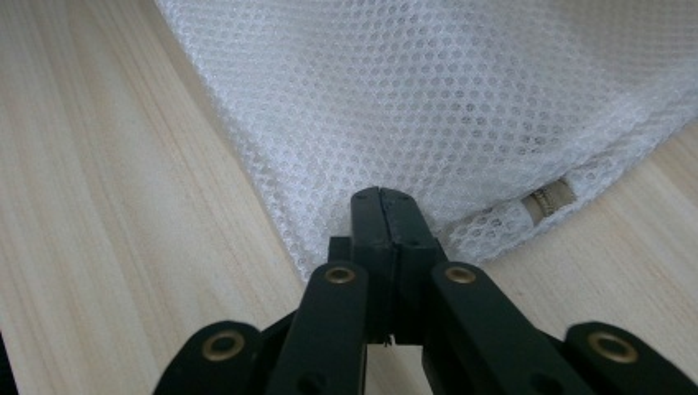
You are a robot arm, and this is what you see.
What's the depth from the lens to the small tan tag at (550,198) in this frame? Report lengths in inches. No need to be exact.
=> 4
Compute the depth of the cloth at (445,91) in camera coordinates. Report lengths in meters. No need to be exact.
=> 0.12
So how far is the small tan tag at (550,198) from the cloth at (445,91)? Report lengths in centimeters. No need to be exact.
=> 5
